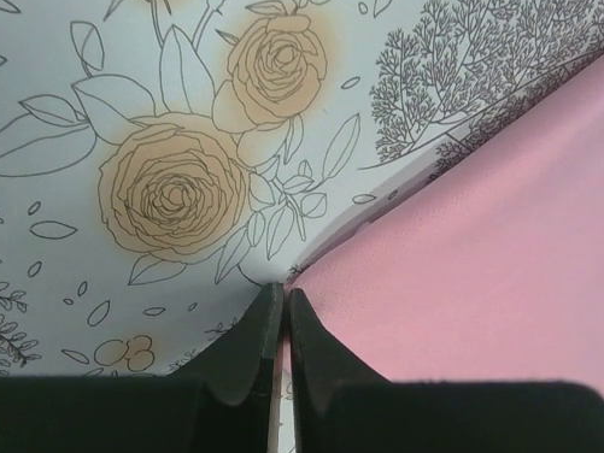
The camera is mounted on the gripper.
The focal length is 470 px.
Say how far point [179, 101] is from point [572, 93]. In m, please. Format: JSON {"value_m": 0.135}
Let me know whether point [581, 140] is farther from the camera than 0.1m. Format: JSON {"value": true}
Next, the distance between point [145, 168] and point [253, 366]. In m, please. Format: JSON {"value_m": 0.059}
